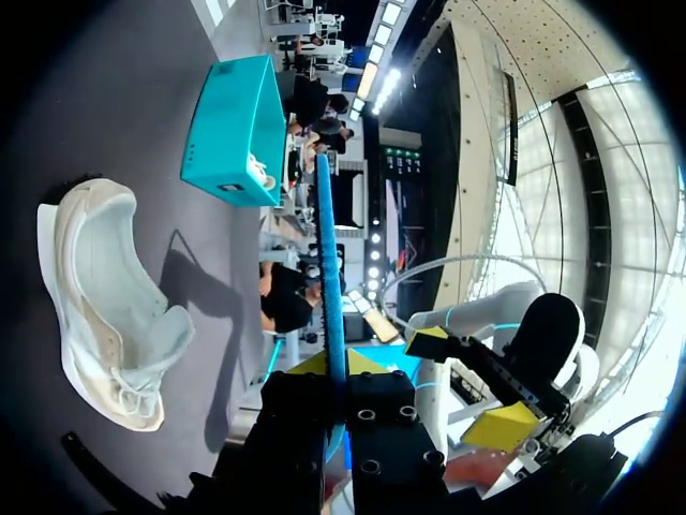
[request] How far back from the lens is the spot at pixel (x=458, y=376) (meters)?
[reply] 4.57 metres.
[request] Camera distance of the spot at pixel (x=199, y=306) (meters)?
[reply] 0.43 metres.
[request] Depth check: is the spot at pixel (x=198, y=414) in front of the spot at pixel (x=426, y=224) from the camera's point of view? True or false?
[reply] True.
